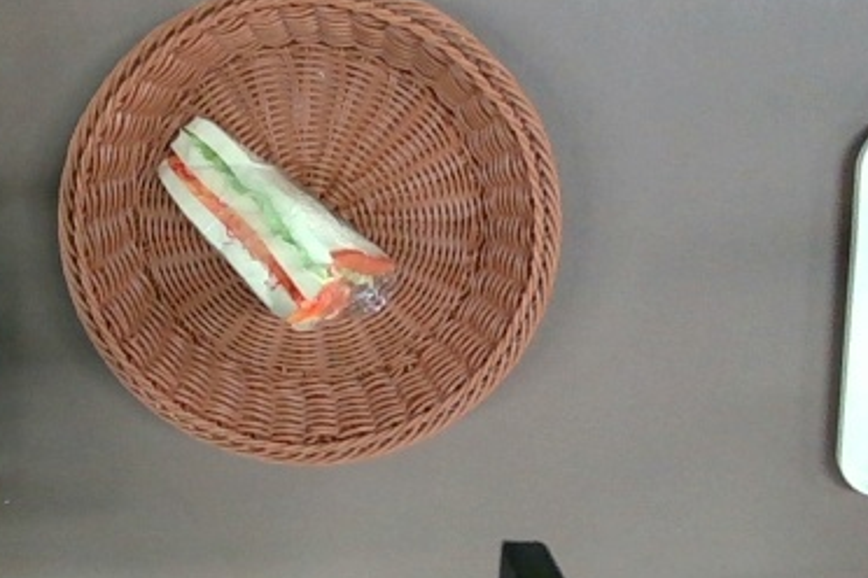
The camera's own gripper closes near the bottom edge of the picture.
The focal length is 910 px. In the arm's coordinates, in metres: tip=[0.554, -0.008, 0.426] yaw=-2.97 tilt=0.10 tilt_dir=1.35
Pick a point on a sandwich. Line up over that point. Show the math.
Sandwich: pixel (271, 229)
Spot straight below the gripper: (303, 207)
Offset right in the picture ≈ -0.017 m
Offset up in the picture ≈ -0.010 m
Picture right, in the arm's axes = (cos(yaw), sin(yaw)) = (cos(-2.97), sin(-2.97)) = (-0.985, -0.171)
Picture up, in the arm's axes = (-sin(yaw), cos(yaw)) = (0.171, -0.985)
Move = offset right × picture right + offset up × picture up = -0.017 × (-0.985, -0.171) + (-0.010) × (0.171, -0.985) = (0.015, 0.013) m
Goal = tip + move = (0.554, -0.008) + (0.015, 0.013) = (0.569, 0.005) m
Distance to move = √(0.015² + 0.013²) = 0.01985 m
Lined up before the move (within 0.02 m)? 0.01985 < 0.02, so yes
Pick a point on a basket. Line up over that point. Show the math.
Basket: pixel (463, 115)
Spot straight below the gripper: (303, 207)
Offset right in the picture ≈ 0.092 m
Offset up in the picture ≈ 0.042 m
Picture right, in the arm's axes = (cos(yaw), sin(yaw)) = (cos(-2.97), sin(-2.97)) = (-0.985, -0.171)
Picture up, in the arm's axes = (-sin(yaw), cos(yaw)) = (0.171, -0.985)
Move = offset right × picture right + offset up × picture up = 0.092 × (-0.985, -0.171) + 0.042 × (0.171, -0.985) = (-0.083, -0.057) m
Goal = tip + move = (0.554, -0.008) + (-0.083, -0.057) = (0.471, -0.065) m
Distance to move = √((-0.083)² + (-0.057)²) = 0.101 m
Lined up before the move (within 0.02 m)? 0.101 ≥ 0.02, so no
